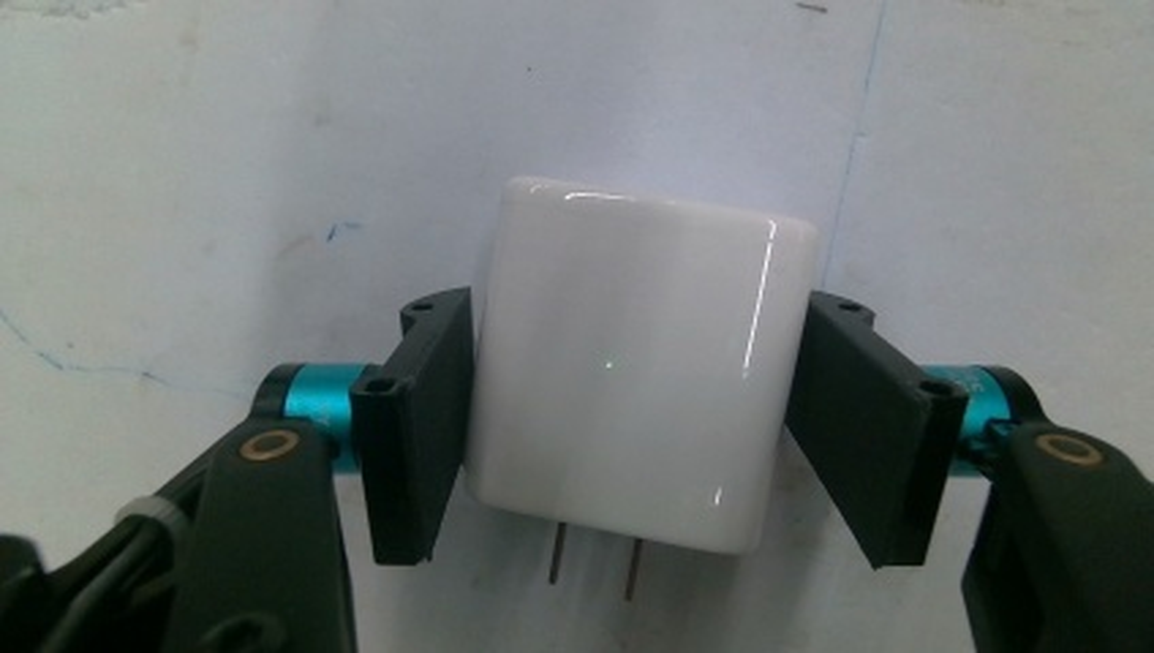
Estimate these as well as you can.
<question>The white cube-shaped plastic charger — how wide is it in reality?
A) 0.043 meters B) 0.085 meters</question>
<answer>A</answer>
